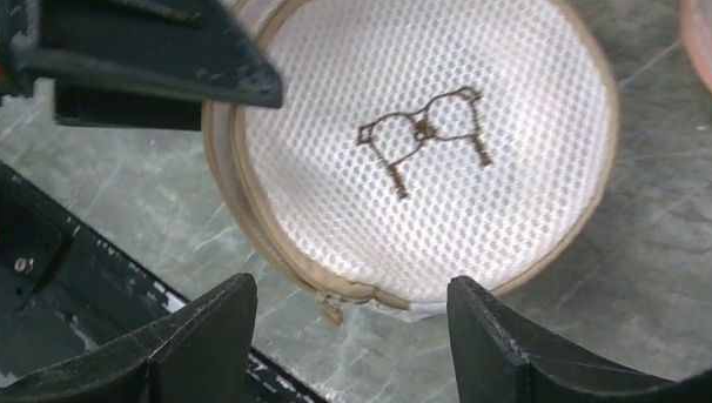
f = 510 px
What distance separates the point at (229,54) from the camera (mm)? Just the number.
175
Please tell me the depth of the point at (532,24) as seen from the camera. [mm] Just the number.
223
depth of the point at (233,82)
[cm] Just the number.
17.5
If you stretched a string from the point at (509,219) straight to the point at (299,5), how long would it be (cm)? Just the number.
12.9
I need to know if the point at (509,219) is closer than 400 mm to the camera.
yes
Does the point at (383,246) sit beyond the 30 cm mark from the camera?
no
